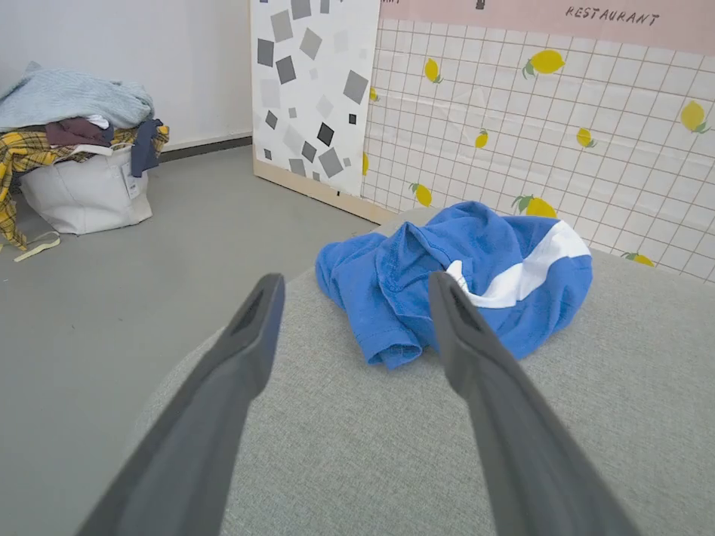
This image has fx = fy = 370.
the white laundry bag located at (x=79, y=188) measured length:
13.4 inches
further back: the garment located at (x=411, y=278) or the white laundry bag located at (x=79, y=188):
The white laundry bag
